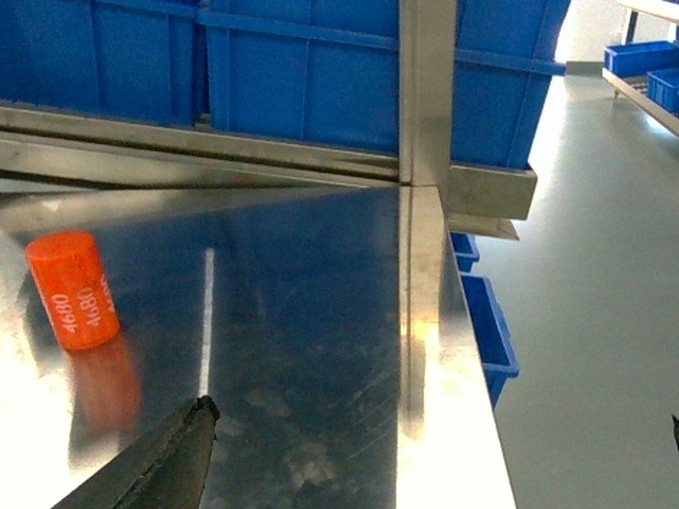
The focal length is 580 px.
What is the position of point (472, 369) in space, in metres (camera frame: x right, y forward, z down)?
(0.100, 0.426, 0.088)

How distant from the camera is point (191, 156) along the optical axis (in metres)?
0.798

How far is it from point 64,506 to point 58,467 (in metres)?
0.335

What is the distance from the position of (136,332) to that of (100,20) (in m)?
0.522

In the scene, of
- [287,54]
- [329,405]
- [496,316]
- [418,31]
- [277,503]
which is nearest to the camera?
[277,503]

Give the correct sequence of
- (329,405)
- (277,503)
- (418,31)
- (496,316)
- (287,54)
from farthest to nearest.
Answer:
1. (496,316)
2. (287,54)
3. (418,31)
4. (329,405)
5. (277,503)

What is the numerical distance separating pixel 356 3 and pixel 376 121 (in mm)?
151

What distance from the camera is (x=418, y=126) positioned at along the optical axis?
0.715m

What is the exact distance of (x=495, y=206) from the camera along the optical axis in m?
0.817

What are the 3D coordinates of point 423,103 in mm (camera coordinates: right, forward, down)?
(101, 701, -183)

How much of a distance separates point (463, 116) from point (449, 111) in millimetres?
97

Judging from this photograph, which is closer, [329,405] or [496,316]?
[329,405]

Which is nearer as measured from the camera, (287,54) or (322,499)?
(322,499)

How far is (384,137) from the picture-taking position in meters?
0.815

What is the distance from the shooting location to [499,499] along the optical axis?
0.320m

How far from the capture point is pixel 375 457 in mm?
356

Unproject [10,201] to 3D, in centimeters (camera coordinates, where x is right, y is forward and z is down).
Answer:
(-41.3, 76.9, -6.6)

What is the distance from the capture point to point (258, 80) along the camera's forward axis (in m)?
0.790

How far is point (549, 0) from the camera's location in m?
0.711

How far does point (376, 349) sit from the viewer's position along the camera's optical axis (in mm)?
457

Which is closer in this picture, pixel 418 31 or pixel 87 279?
pixel 87 279

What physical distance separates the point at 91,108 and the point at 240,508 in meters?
0.720

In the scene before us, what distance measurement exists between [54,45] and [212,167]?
285 mm
